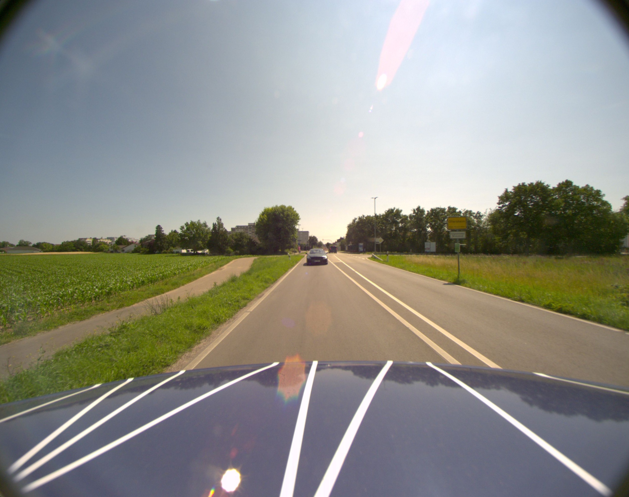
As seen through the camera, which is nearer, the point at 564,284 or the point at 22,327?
the point at 22,327

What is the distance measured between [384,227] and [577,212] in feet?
115

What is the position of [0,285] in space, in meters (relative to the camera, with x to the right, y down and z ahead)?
(-23.19, 2.57, 16.26)

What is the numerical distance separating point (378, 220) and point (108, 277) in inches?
2091

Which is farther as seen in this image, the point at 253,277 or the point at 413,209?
the point at 413,209

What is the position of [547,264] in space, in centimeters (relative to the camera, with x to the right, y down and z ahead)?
(2482, 142, 2370)

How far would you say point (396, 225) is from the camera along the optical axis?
5907 centimetres

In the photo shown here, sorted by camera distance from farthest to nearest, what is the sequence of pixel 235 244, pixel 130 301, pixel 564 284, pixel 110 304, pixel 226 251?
pixel 226 251, pixel 235 244, pixel 564 284, pixel 130 301, pixel 110 304

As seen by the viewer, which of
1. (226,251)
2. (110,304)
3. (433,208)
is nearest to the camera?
(110,304)

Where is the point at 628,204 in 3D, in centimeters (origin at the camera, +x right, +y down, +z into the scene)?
(5821, -864, 4105)

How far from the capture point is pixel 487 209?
189 ft

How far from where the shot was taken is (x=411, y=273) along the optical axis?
1400cm

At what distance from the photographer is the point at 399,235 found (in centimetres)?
5709

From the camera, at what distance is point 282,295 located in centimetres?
784

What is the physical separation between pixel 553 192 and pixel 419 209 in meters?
23.2

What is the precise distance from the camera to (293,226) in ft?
211

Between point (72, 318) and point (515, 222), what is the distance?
54.9 meters

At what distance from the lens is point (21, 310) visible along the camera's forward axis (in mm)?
8412

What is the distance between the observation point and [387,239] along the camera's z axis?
57895 millimetres

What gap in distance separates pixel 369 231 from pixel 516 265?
36.3 metres

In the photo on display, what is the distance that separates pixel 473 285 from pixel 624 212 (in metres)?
62.7

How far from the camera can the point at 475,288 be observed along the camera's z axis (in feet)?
28.0

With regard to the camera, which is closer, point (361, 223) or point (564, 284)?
point (564, 284)
